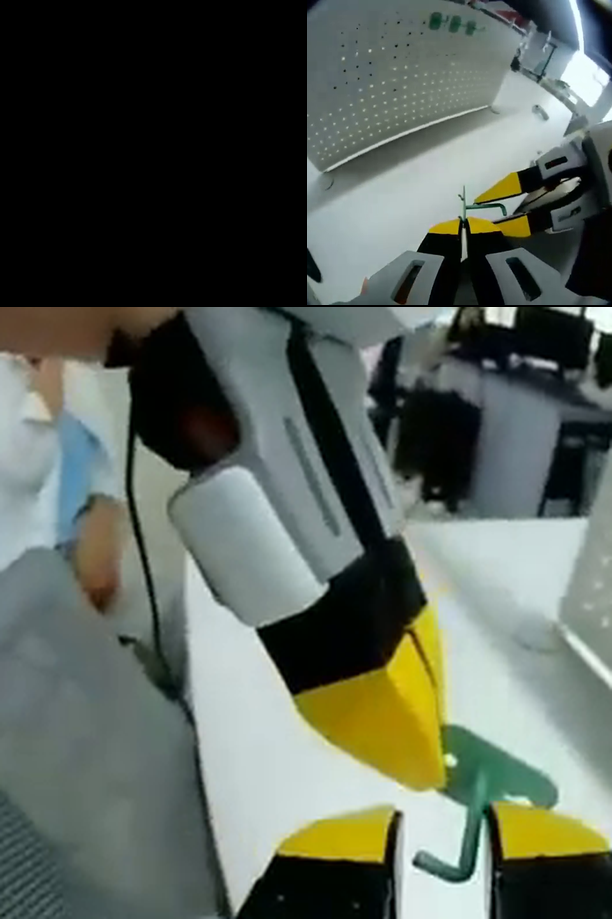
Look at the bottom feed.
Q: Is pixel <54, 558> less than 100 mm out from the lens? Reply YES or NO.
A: NO
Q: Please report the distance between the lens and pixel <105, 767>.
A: approx. 240 mm
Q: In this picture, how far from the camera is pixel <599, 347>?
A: approx. 2294 mm
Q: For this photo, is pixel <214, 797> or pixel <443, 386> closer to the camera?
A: pixel <214, 797>
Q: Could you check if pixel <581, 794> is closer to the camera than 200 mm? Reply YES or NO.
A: NO
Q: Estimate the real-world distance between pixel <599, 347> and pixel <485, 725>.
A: approx. 3043 mm
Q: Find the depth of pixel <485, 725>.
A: approx. 360 mm
